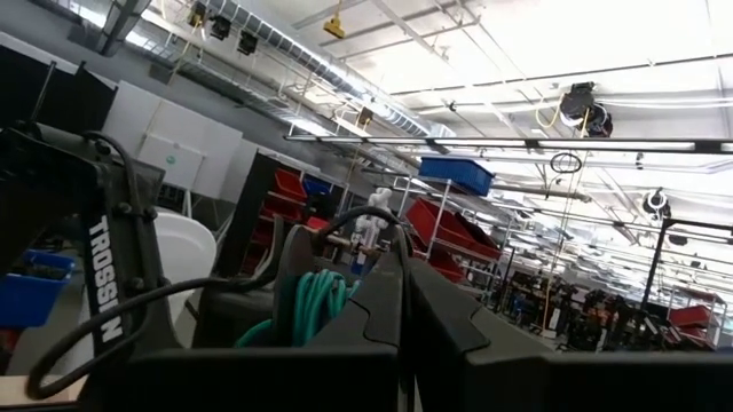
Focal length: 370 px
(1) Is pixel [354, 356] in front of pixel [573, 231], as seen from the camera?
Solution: Yep
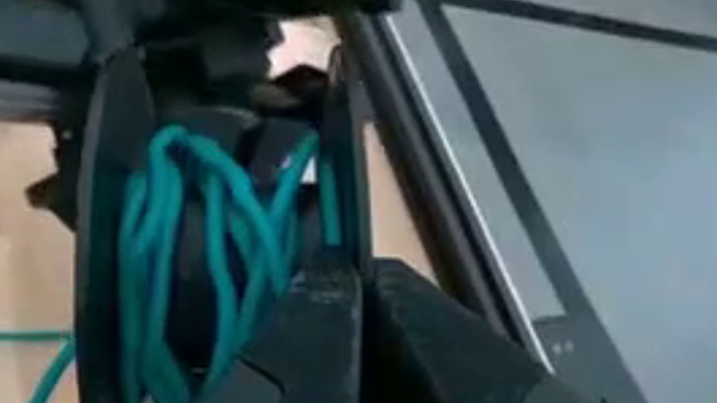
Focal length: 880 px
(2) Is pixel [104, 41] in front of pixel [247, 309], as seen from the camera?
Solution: Nope
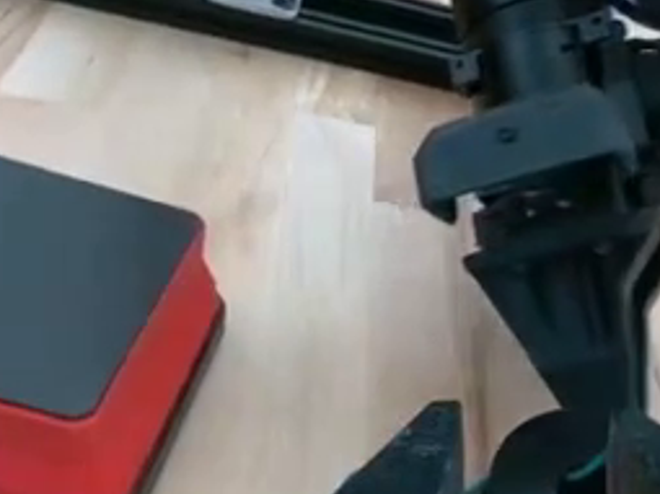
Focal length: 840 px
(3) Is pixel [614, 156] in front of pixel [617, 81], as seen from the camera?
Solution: Yep
